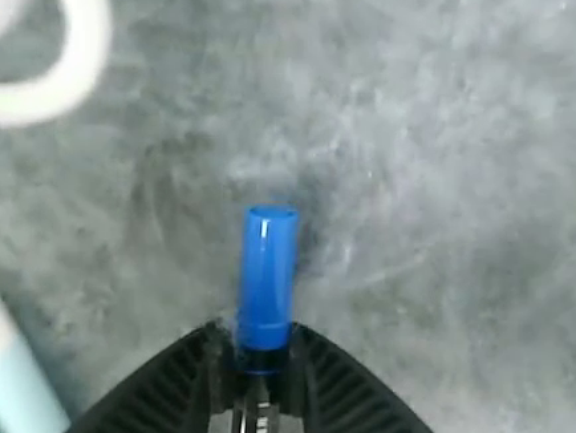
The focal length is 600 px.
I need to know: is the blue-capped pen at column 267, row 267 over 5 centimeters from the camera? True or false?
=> True.
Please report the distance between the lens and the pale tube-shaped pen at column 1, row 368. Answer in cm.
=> Depth: 13 centimeters.
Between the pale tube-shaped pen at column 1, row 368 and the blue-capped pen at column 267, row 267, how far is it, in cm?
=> Just about 6 centimeters.
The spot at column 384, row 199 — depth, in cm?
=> The depth is 12 centimeters.
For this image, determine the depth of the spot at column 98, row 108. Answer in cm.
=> 12 centimeters or so.
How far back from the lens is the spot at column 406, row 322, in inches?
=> I'd say 5 inches.
